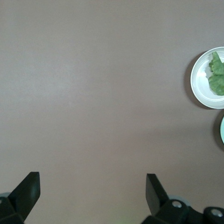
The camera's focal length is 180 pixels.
Determine the distance from the beige plate at pixel (200, 89) to pixel (102, 119).
A: 56.3 centimeters B: 35.1 centimeters
-> B
Checking: how far is pixel (210, 196) from my camera right now?
A: 67.1 centimeters B: 31.1 centimeters
-> A
How far back from the lens is the beige plate at pixel (200, 89)?
A: 62.1 centimeters B: 106.9 centimeters
-> A
